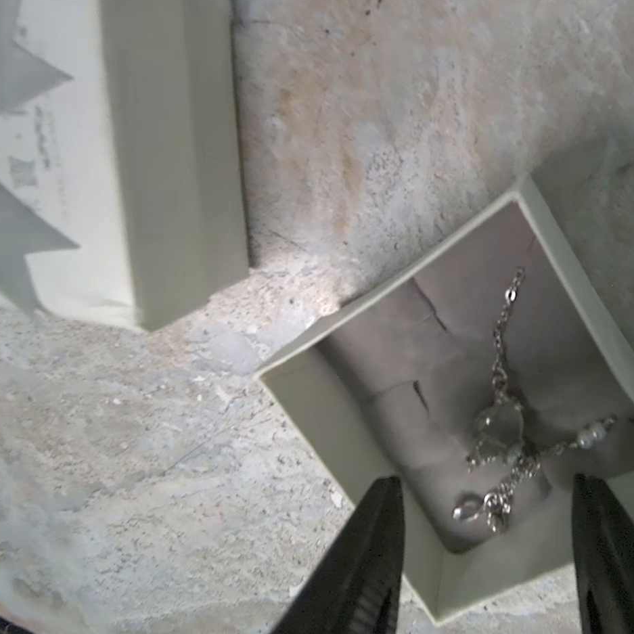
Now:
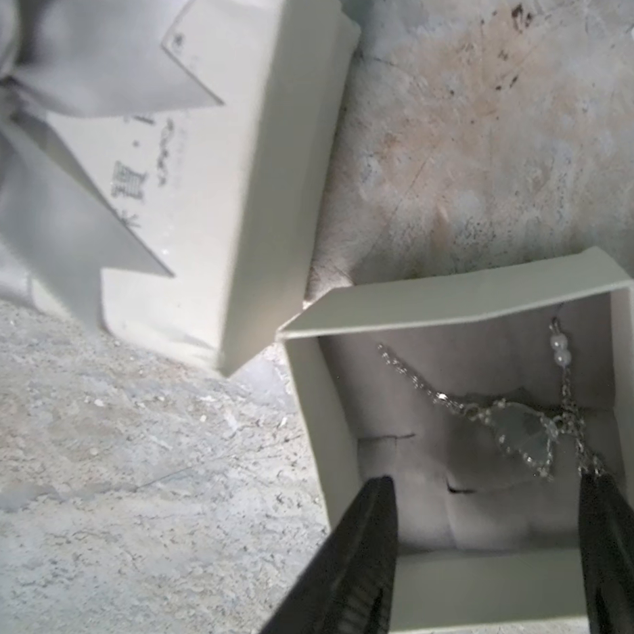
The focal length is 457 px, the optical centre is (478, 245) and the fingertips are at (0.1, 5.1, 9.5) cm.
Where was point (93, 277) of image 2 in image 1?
[20, 265]
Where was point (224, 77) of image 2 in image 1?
[66, 54]
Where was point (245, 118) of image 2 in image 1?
[93, 87]
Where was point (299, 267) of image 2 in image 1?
[233, 234]
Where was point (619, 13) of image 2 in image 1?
out of view
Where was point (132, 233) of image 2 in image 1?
[37, 217]
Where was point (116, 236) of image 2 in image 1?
[26, 223]
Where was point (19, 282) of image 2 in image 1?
out of view
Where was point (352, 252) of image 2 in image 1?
[281, 212]
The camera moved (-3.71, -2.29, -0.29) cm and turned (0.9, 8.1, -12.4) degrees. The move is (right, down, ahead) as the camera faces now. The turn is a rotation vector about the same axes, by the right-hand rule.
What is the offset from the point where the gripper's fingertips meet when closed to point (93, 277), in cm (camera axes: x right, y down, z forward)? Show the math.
Match in image 1: (20, 265)
Lens distortion: small
Without the rotation = (20, 265) rotated by (-0.9, -8.1, 12.4) degrees = (-124, 152)
Disparity in x = -124 - 93 = -217 px
Pixels from centre = -124 - 478 = -602 px
Depth = (focal length * move right - pixels from centre * move ahead) / disparity = (457 * (-3.71) - (-602) * (-0.29)) / (-217) = (-1695.47 - 174.58) / (-217) = -1870.05 / (-217) = 8.6 cm
Right of the camera = (x - centre x) * depth / focal length = (93 - 478) * 8.6 / 457 = -7.2 cm
Down from the camera = (y - centre y) * depth / focal length = (277 - 245) * 8.6 / 457 = 0.6 cm
Offset = (right, down, depth) - fingertips = (-7.2, 0.6, 8.6) - (0.1, 5.1, 9.5) = (-7.3, -4.5, -0.9) cm
Between the fingers? no
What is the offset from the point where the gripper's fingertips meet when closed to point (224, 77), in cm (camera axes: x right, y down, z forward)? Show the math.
Match in image 1: (66, 54)
Lens distortion: small
Without the rotation = (66, 54) rotated by (-0.9, -8.1, 12.4) degrees = (-3, -68)
Disparity in x = -3 - 224 = -227 px
Pixels from centre = -3 - 478 = -481 px
Depth = (focal length * move right - pixels from centre * move ahead) / disparity = (457 * (-3.71) - (-481) * (-0.29)) / (-227) = (-1695.47 - 139.49) / (-227) = -1834.96 / (-227) = 8.1 cm
Right of the camera ~ -4.5 cm
Down from the camera ~ -2.8 cm
Offset = (right, down, depth) - fingertips = (-4.5, -2.8, 8.1) - (0.1, 5.1, 9.5) = (-4.6, -7.9, -1.4) cm
Between the fingers? no
